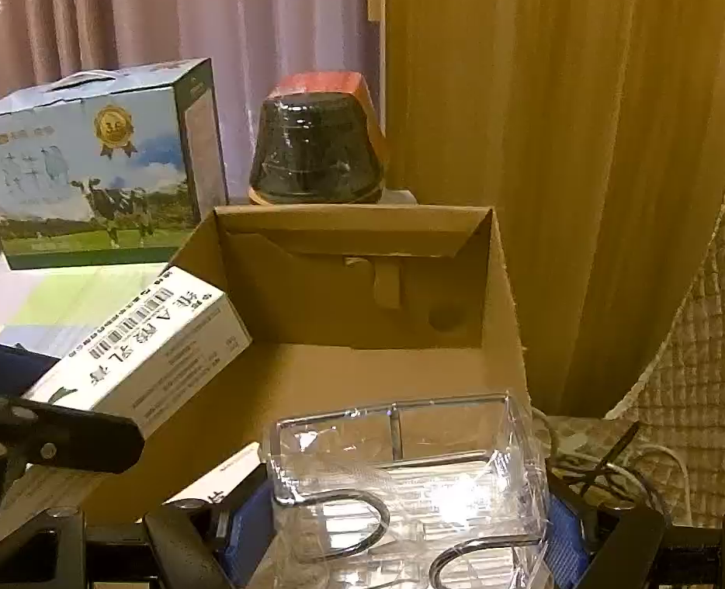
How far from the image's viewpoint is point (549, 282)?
783mm

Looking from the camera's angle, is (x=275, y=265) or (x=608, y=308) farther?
(x=608, y=308)

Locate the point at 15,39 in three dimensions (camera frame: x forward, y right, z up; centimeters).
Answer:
(124.7, -93.0, 69.6)

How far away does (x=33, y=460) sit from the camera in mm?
132

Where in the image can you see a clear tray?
(404, 486)

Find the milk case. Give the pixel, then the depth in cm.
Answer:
(93, 166), 53.6 cm

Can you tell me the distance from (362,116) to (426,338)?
0.207 meters

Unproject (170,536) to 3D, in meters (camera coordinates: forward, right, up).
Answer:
(0.079, -0.029, -0.036)

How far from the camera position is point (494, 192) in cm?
71.6

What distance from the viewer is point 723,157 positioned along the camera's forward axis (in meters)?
0.666

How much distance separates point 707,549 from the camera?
6.8 centimetres

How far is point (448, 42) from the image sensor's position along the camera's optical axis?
0.616 metres

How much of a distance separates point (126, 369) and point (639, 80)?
2.221 ft

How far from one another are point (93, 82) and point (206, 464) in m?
0.423

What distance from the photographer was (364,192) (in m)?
0.506

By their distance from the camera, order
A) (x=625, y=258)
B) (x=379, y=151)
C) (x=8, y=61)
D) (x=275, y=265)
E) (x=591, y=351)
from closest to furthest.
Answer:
(x=275, y=265), (x=379, y=151), (x=625, y=258), (x=591, y=351), (x=8, y=61)

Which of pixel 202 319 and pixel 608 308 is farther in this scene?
pixel 608 308

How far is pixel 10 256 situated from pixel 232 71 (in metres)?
0.918

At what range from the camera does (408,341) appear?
45.3 cm
